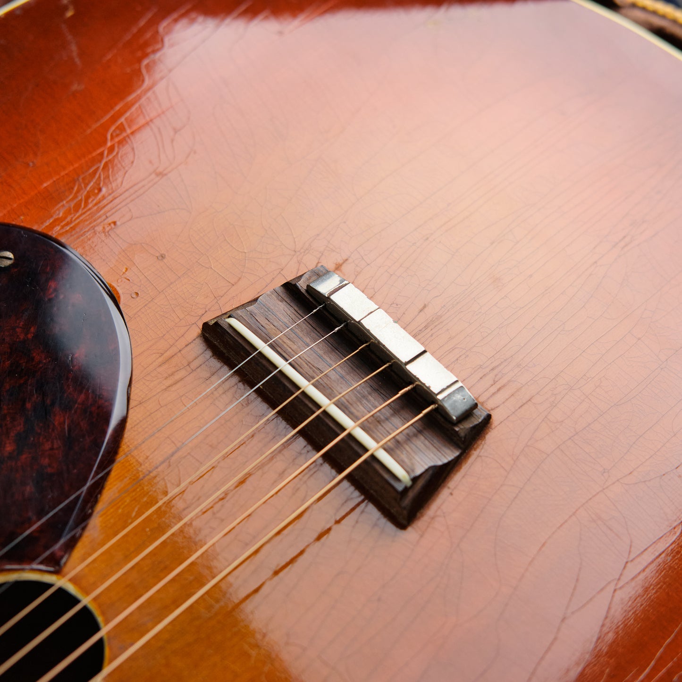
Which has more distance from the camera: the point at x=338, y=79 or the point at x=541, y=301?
Farther: the point at x=338, y=79
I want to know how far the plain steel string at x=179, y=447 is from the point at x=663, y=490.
Looks like 178 mm.
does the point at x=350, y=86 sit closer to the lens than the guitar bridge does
no
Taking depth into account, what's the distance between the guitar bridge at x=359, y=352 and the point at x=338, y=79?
The distance is about 152 mm.
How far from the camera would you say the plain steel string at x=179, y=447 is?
Maybe 311 mm.
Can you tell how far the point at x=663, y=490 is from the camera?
That's 321 mm.
